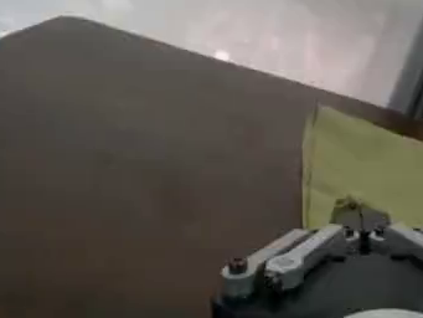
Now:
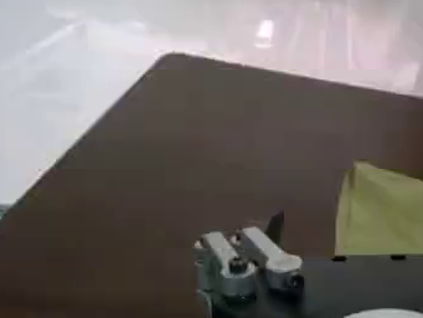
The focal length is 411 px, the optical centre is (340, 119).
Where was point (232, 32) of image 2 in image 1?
[157, 15]
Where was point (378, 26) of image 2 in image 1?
[317, 27]
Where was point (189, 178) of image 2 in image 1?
[51, 134]
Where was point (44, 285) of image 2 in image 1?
out of view
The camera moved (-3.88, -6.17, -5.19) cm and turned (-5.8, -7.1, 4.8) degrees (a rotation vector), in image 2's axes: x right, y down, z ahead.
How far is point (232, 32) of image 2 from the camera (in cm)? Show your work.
Match in image 1: (157, 15)
Lens distortion: small
Corrected for the turn = (157, 15) rotated by (5.8, 7.1, -4.8) degrees = (201, -11)
Shift in y = -11 - 32 = -43 px
Pixels from centre = -11 - 119 = -130 px
Depth = (focal length · move down - pixels from centre · move ahead) / shift = (411 · (-6.17) - (-130) · (-5.19)) / (-43) = (-2535.87 - 674.7) / (-43) = -3210.57 / (-43) = 74.7 cm
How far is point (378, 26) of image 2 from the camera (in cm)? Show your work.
Match in image 1: (317, 27)
Lens distortion: small
Corrected for the turn = (317, 27) rotated by (5.8, 7.1, -4.8) degrees = (358, -18)
Shift in y = -18 - 26 = -44 px
Pixels from centre = -18 - 119 = -137 px
Depth = (focal length · move down - pixels from centre · move ahead) / shift = (411 · (-6.17) - (-137) · (-5.19)) / (-44) = (-2535.87 - 711.03) / (-44) = -3246.9 / (-44) = 73.8 cm
